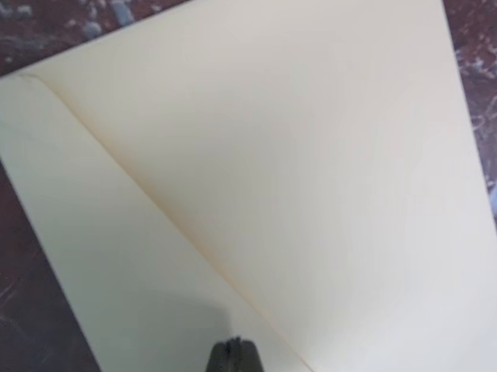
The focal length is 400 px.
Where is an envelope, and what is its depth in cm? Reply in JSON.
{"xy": [239, 154], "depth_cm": 9.8}
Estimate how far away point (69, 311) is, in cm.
10.4
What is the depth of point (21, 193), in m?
0.098
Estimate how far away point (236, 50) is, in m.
0.095
